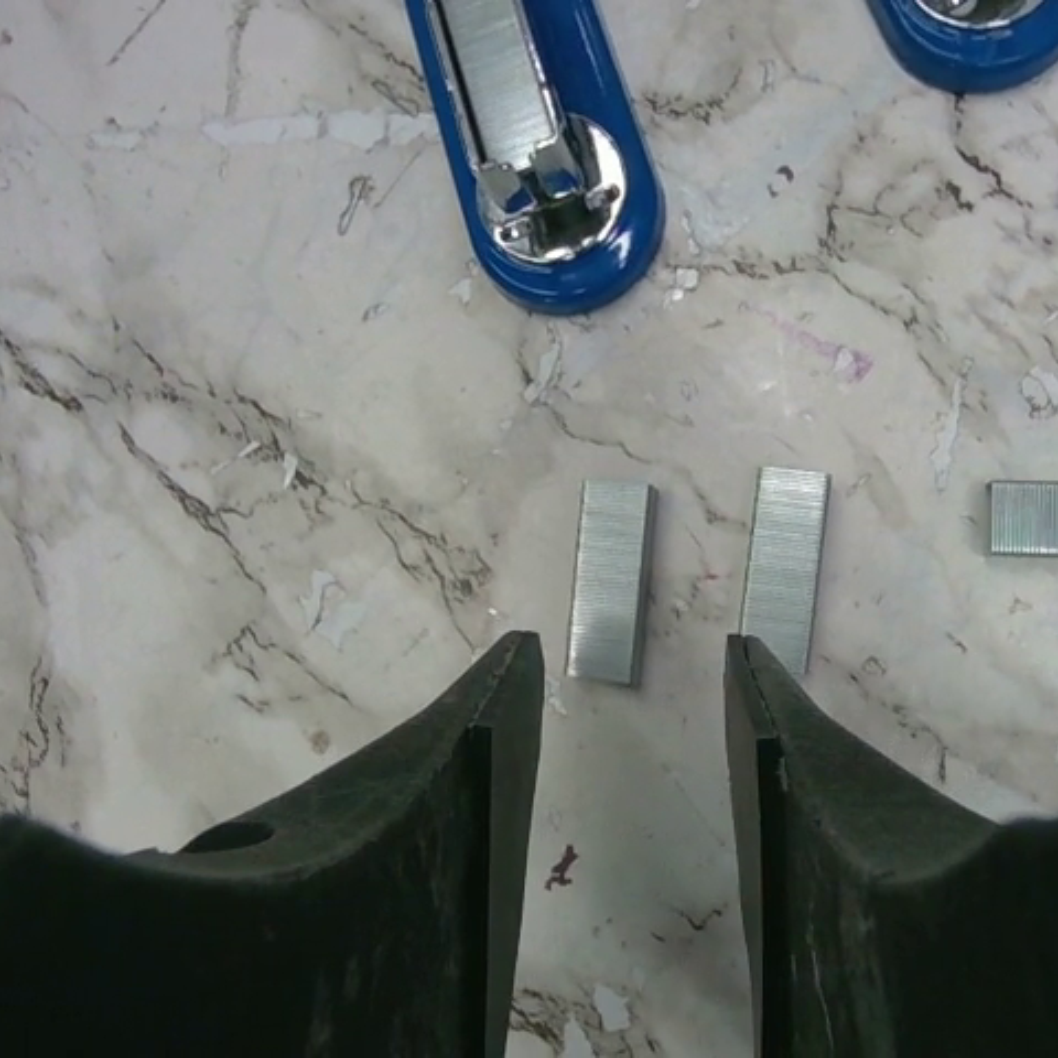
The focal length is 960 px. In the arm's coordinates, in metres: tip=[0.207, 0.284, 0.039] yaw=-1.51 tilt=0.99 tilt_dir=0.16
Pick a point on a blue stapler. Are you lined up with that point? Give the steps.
Blue stapler: at (986, 65)
Going straight down, the gripper lands at: (665, 654)
Error right in the image ≈ 0.059 m
Error up in the image ≈ 0.102 m
Image right, in the arm's axes = (cos(yaw), sin(yaw)) = (cos(-1.51), sin(-1.51)) = (0.061, -0.998)
Image up, in the arm's axes = (-sin(yaw), cos(yaw)) = (0.998, 0.061)
Move = error right × image right + error up × image up = 0.059 × (0.061, -0.998) + 0.102 × (0.998, 0.061) = (0.105, -0.053) m
New position = tip + move = (0.207, 0.284) + (0.105, -0.053) = (0.312, 0.231) m
Distance to move = √(0.105² + (-0.053)²) = 0.118 m
Lined up (within 0.02 m)? 0.118 ≥ 0.02, so no
